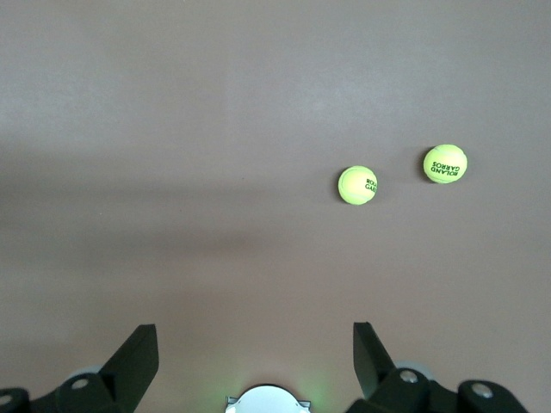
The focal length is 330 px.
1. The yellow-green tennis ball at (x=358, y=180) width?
around 0.064 m
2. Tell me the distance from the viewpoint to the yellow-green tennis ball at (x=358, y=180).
around 0.568 m
